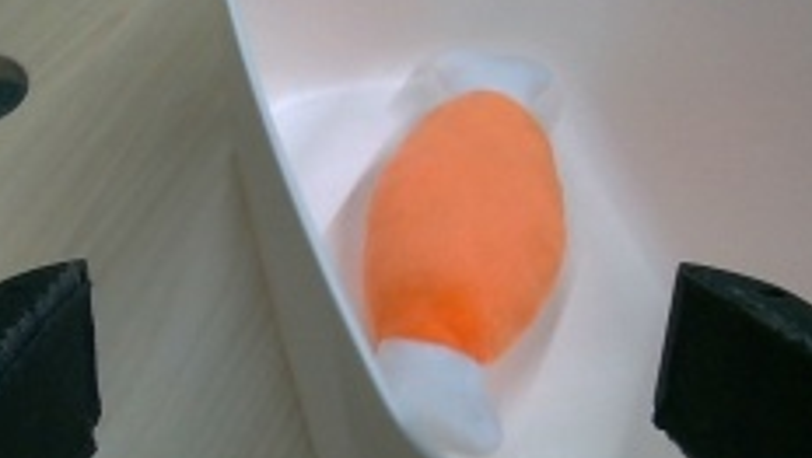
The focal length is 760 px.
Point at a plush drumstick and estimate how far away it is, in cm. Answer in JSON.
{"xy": [463, 249], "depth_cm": 26.6}
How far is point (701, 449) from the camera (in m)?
0.091
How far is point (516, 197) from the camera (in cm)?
28.4
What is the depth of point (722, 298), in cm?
8.7
